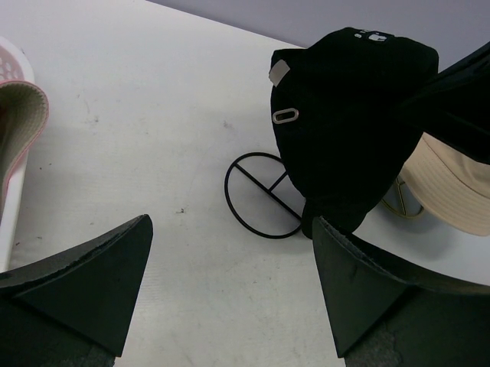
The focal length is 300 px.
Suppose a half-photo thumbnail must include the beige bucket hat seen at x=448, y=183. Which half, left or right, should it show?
right
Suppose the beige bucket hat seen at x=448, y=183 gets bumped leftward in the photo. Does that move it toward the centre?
yes
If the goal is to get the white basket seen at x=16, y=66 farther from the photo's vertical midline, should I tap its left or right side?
right
